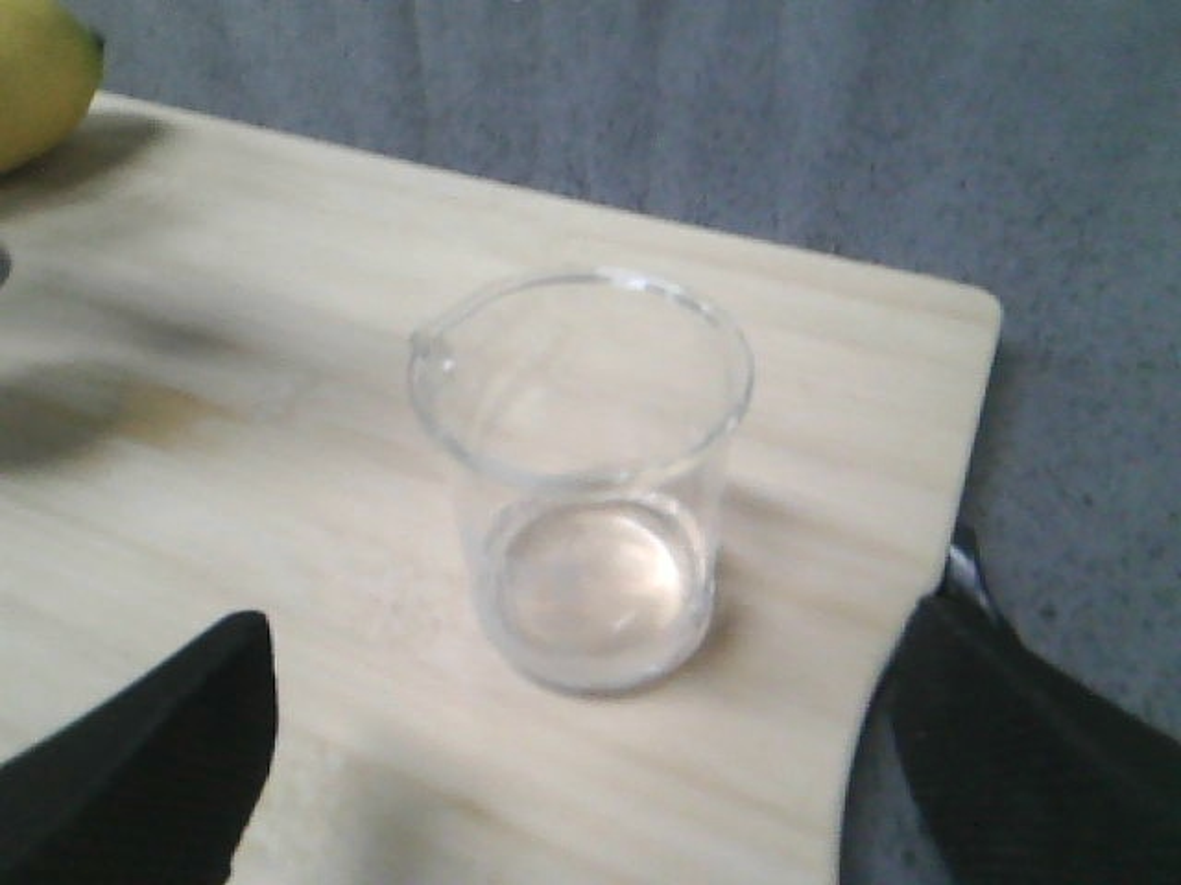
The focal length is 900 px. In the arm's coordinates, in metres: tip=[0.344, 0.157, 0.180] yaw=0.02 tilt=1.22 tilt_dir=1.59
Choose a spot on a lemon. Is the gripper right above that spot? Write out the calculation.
Lemon: pixel (50, 59)
Spot straight below the gripper: (611, 808)
Offset right in the picture ≈ -0.153 m
Offset up in the picture ≈ 0.205 m
Picture right, in the arm's axes = (cos(yaw), sin(yaw)) = (cos(0.02), sin(0.02)) = (1.000, 0.020)
Picture up, in the arm's axes = (-sin(yaw), cos(yaw)) = (-0.020, 1.000)
Move = offset right · picture right + offset up · picture up = -0.153 · (1.000, 0.020) + 0.205 · (-0.020, 1.000) = (-0.157, 0.202) m
New position = tip + move = (0.344, 0.157) + (-0.157, 0.202) = (0.187, 0.359) m
Distance to move = √((-0.157)² + 0.202²) = 0.256 m
Lined up (within 0.02 m)? 0.256 ≥ 0.02, so no
